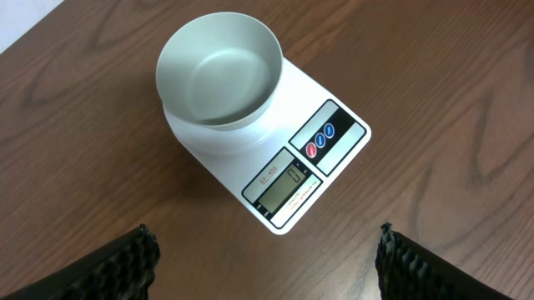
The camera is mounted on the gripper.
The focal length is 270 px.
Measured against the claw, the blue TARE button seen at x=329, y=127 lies right.
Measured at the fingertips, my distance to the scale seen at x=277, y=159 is 19 cm.
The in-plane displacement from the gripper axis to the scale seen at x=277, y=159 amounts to 1 cm right and 6 cm down.
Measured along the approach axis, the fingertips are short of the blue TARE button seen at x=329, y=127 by 20 cm.
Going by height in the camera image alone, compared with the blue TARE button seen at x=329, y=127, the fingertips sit lower.
